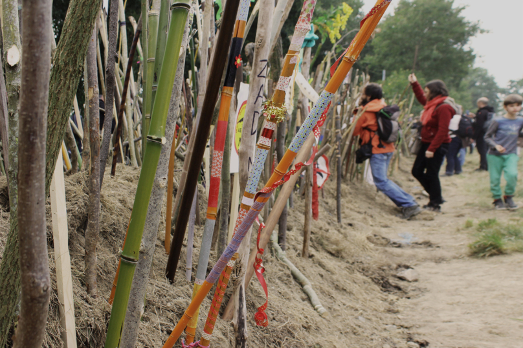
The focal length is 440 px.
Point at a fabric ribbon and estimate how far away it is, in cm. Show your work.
Position in the image: (261, 279)
Opposite edges: (257, 217), (263, 326)
Size in pixels = sqrt((263 - 257)**2 + (326 - 217)**2) = 109 px
Real size ~ 40.7 cm
Distance from the camera = focal length * real size / size in pixels = 440 * 40.7 / 109 = 164.3 cm
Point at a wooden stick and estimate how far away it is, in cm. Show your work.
Position in the image: (299, 277)
Opposite edges: (270, 235), (326, 316)
Size in pixels = sqrt((326 - 270)**2 + (316 - 235)**2) = 98 px
Real size ~ 60.3 cm
Distance from the camera = focal length * real size / size in pixels = 440 * 60.3 / 98 = 270.7 cm
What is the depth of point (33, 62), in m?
0.85
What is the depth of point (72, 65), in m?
1.07
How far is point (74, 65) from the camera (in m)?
1.08
